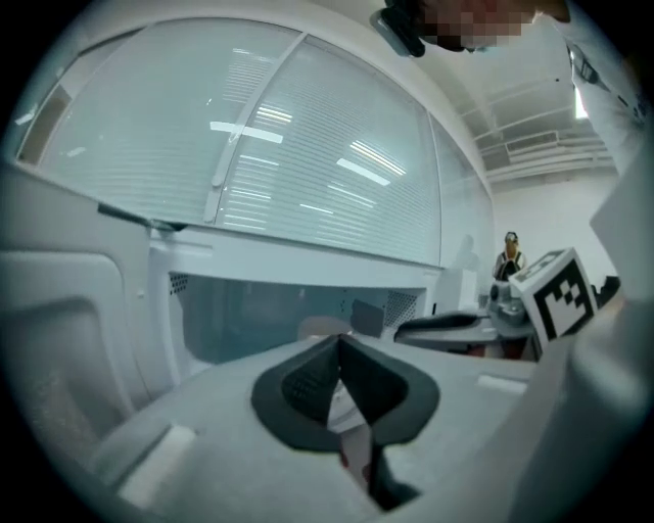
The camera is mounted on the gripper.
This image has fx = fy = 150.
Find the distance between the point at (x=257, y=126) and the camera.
approx. 0.411 m
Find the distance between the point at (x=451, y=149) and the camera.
approx. 1.150 m
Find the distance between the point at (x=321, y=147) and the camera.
approx. 0.532 m
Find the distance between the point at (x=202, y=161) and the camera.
approx. 0.338 m
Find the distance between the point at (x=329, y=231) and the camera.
approx. 0.556 m
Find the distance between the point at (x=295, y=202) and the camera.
approx. 0.496 m
